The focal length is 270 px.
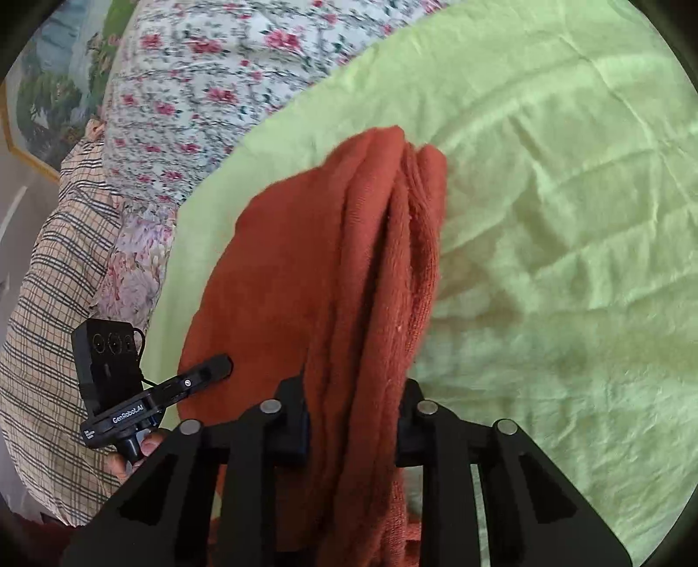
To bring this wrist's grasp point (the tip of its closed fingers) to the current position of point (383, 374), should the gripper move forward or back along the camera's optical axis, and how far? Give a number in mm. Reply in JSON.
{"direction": "back", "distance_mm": 49}

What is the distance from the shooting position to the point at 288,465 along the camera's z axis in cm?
6.7

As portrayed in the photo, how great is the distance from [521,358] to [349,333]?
7.0cm

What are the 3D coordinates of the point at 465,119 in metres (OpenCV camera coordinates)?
(0.081, -0.115, 0.145)

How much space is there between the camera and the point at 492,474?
56mm

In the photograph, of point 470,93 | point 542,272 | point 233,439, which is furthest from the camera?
point 470,93

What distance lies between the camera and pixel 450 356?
111mm

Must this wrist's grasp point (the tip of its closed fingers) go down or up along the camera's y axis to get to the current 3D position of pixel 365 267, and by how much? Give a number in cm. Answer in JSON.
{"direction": "up", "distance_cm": 4.3}

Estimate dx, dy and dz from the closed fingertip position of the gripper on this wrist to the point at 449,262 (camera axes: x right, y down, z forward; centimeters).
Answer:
(5.1, -4.9, 0.1)

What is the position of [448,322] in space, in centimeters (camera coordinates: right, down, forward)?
(4.7, 1.7, 11.9)

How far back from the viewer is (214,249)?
1.268 ft

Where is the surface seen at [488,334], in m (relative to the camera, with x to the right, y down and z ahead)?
(0.060, 0.020, 0.102)

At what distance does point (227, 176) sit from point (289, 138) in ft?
0.568

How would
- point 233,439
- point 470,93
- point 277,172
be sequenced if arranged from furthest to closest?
point 277,172 → point 470,93 → point 233,439

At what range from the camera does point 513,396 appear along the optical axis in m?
0.084

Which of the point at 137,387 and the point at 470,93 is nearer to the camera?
the point at 470,93

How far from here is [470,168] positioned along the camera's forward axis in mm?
137

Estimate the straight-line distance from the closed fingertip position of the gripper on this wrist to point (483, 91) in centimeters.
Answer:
20.3

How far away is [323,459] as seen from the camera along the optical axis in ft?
0.241

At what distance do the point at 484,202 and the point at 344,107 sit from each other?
21.3 cm

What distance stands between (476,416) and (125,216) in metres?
0.943

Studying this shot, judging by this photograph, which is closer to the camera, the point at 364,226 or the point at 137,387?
the point at 364,226

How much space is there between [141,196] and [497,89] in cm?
85.2

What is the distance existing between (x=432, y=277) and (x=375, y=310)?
30mm

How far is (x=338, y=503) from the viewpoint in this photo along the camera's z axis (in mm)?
65

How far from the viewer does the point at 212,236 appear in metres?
0.407

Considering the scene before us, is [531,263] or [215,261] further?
[215,261]
